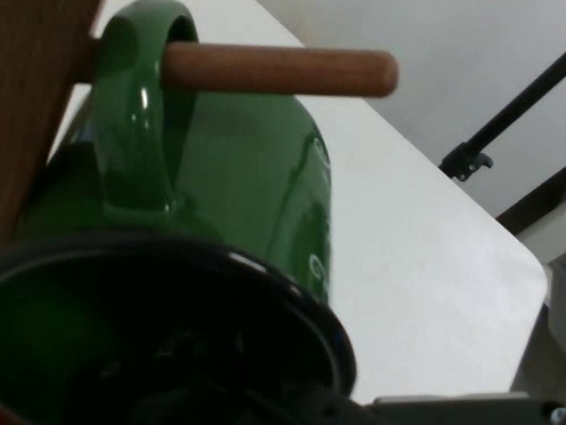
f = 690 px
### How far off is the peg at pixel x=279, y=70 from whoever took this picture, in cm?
Somewhere near 14.0 centimeters.

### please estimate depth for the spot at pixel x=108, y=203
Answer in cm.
Its depth is about 14.4 centimeters.

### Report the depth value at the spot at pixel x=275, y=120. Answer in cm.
18.7 centimeters or so.

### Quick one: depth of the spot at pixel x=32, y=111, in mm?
142 millimeters or so.

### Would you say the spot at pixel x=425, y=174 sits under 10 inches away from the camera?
nope

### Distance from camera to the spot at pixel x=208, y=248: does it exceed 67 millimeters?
yep

